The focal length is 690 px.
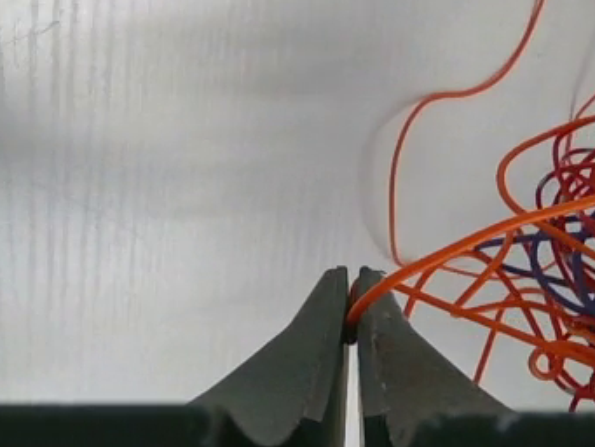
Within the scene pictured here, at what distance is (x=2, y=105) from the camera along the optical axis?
17.1cm

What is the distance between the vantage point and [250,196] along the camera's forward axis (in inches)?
8.50

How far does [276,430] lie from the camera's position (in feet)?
0.214

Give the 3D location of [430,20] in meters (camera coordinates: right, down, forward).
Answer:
(0.045, -0.070, 0.228)

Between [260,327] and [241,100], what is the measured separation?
0.264ft

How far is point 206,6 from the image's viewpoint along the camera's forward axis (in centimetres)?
18.8

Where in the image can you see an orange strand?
[396,275]

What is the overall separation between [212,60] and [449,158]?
105 millimetres

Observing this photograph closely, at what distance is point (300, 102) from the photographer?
0.213m

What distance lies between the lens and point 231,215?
0.704 ft

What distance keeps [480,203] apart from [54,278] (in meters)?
0.166

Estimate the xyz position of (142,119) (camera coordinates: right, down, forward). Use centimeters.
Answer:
(-4.4, -2.9, 19.0)

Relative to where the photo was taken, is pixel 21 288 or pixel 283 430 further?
pixel 21 288

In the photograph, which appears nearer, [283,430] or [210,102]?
[283,430]

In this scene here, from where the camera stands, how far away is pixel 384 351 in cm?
9.4

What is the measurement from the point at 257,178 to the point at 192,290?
41 millimetres

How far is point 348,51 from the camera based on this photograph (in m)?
0.216

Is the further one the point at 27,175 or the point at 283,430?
the point at 27,175
